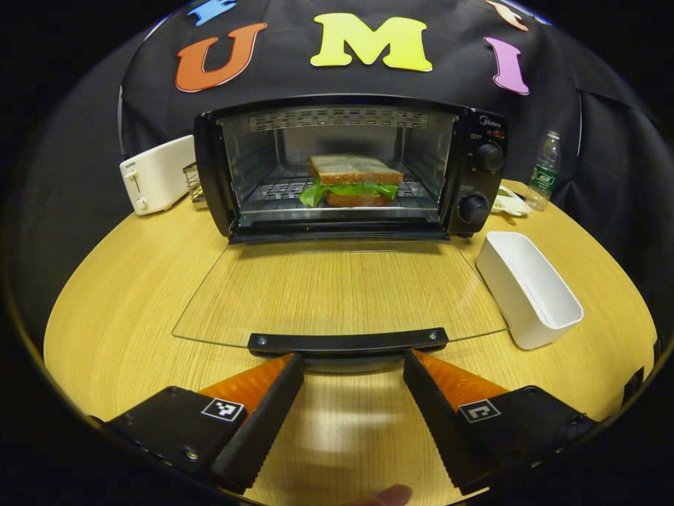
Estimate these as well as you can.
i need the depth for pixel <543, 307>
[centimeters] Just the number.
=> 16.8
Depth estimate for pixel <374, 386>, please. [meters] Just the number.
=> 0.141
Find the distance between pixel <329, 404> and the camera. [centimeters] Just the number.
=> 13.0
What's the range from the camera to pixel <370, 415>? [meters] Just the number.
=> 0.121
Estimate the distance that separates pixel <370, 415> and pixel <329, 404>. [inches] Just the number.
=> 1.2
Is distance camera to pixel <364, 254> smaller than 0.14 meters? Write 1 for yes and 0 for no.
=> 0
